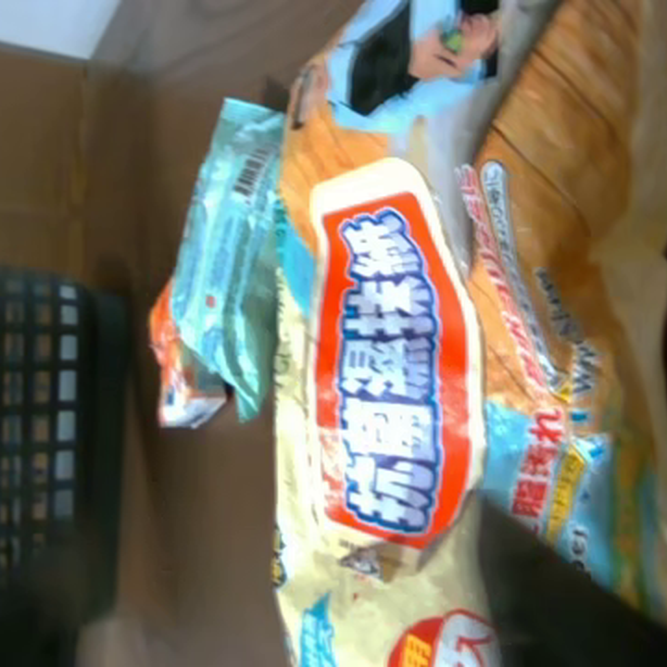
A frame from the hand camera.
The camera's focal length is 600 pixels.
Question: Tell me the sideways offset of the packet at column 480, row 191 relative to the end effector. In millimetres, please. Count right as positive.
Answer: 38

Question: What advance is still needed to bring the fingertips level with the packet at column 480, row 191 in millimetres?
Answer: 32

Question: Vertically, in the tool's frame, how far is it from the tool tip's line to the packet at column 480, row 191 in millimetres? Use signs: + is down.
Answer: -50

